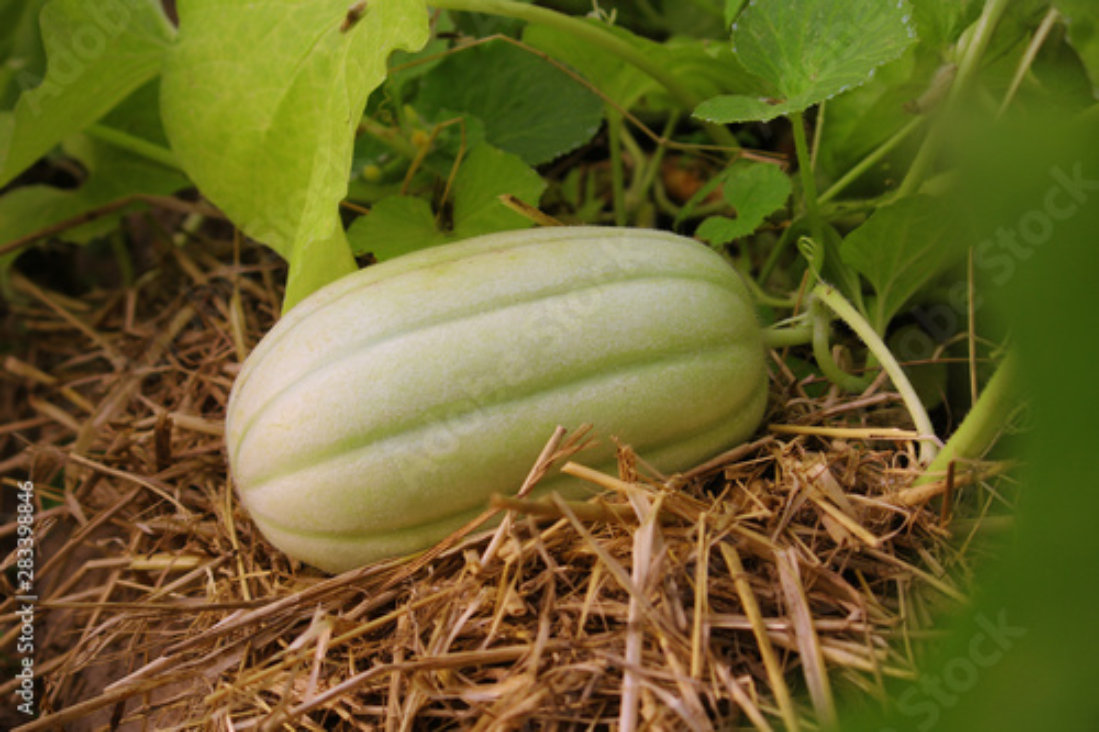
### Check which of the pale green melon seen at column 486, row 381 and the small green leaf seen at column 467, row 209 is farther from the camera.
The small green leaf.

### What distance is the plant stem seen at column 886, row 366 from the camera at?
~47.5 cm.

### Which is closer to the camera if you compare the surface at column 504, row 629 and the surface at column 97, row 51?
The surface at column 504, row 629.

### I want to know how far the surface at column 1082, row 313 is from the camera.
~23.9 cm.

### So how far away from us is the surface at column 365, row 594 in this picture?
~46.1 cm.

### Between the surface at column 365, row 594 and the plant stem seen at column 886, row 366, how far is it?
~22.7 cm.

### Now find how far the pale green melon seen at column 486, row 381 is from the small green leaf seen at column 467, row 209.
~13.6 cm.

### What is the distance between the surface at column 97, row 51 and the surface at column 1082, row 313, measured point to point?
~46.0 cm.

